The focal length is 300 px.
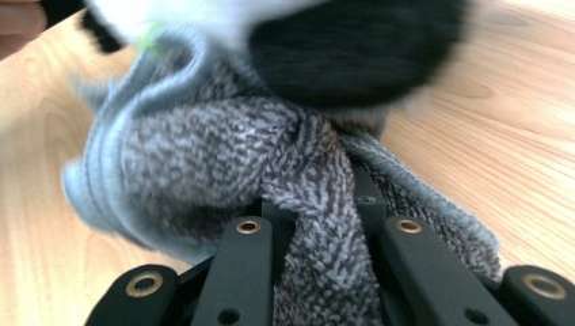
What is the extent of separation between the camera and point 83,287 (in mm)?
155

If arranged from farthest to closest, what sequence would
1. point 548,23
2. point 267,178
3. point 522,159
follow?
point 548,23 → point 522,159 → point 267,178

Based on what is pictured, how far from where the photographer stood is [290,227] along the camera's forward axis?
0.076 metres

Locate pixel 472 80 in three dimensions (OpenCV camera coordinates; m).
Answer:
(0.108, -0.048, 0.171)

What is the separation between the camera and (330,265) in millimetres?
68

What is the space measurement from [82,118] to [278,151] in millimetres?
229

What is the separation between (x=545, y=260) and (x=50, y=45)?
457mm

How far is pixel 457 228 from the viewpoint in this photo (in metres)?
0.097

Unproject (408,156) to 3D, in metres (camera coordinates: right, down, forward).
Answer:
(0.064, -0.003, 0.153)

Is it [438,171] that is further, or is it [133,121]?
[438,171]

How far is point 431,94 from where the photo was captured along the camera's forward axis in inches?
6.77

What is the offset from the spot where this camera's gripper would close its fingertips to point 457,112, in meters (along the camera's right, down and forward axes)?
(0.085, -0.034, 0.049)

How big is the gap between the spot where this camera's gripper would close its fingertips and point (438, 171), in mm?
74

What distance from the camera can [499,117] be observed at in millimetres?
154

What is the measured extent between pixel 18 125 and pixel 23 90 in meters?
0.055

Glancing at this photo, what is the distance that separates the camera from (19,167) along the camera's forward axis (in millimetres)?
222

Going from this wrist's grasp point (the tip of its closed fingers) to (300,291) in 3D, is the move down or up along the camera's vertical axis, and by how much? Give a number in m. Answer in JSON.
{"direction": "down", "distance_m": 0.023}

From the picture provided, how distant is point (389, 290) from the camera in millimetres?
66

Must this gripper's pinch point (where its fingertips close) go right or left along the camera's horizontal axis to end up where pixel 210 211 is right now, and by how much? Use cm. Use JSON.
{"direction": "left", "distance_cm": 3.1}

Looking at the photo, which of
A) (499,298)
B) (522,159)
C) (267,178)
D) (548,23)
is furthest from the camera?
(548,23)

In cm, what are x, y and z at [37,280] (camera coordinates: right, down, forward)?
(-14.0, 6.6, 16.4)

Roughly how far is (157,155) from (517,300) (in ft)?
0.296

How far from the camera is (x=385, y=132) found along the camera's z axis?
165 millimetres

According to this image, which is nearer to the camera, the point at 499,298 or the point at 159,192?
the point at 499,298

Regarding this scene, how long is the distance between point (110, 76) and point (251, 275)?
27.5 cm

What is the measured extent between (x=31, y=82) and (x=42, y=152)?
0.386 ft

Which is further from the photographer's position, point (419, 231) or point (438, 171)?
point (438, 171)
